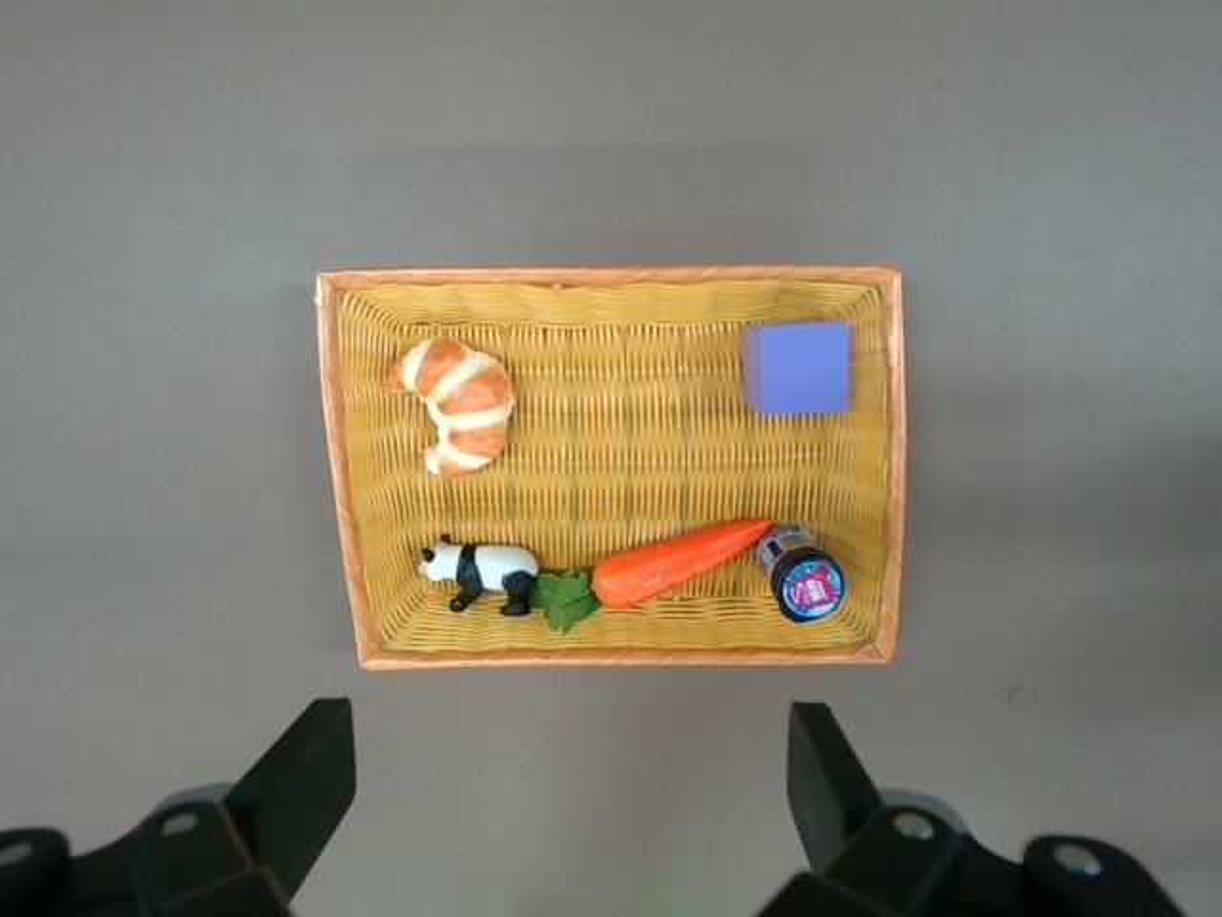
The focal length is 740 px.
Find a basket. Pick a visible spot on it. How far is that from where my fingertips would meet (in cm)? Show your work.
Where the fingertips would meet: pixel (570, 746), depth ≈ 16.4 cm
Basket: pixel (638, 444), depth ≈ 57.5 cm
Ahead = object depth - fingertip depth = 57.5 - 16.4 = 41.1 cm
Right of the fingertips ≈ 2.7 cm
Down from the fingertips ≈ -8.0 cm
Distance = √(ahead² + right² + down²) = √(41.1² + 2.7² + (-8.0)²) = 42.0 cm
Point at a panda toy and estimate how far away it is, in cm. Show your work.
Location: (499, 568)
Opposite edges: (419, 567), (532, 587)
Apparent size = √((532 - 419)² + (587 - 567)²) = 115 px
Actual size ≈ 8.8 cm
Distance from the camera = focal length · actual size / apparent size = 740 · 8.8 / 115 = 56.6 cm
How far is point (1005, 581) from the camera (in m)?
0.60
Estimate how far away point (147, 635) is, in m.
0.60
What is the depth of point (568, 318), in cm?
54.7
